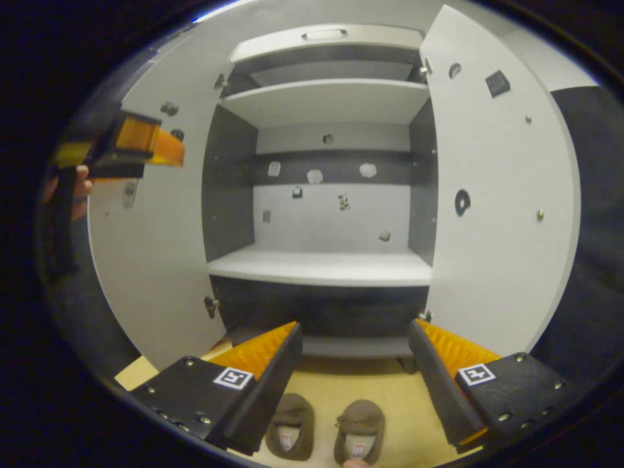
(1) What is the depth value of the spot at pixel (x=194, y=142)? Say it as you would aloud.
Solution: Thirteen inches.
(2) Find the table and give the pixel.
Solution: Table not visible.
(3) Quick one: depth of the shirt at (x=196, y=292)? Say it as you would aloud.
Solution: Not visible.
(4) Where in the image can you see the shoe cabinet?
Solution: (x=326, y=266)
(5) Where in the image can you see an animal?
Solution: No animal in this image.
